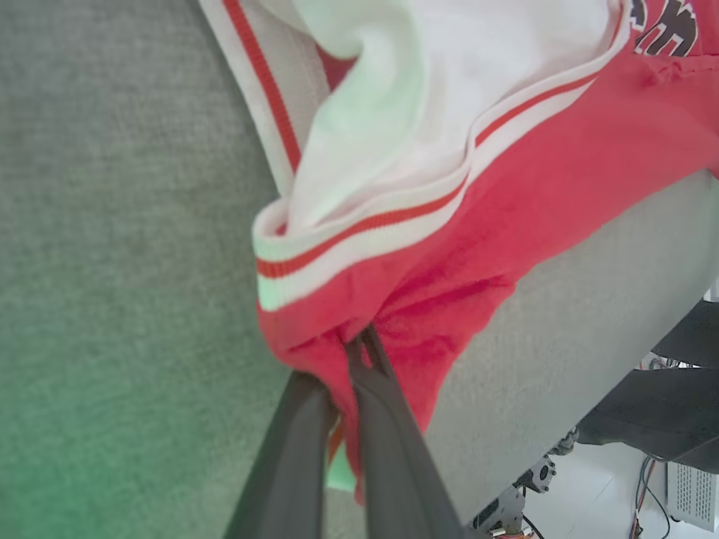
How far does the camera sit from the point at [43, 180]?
7.1 cm.

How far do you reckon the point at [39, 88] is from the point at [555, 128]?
18.1 cm.

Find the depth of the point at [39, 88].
7.0 cm.

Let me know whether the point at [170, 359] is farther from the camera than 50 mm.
Yes.

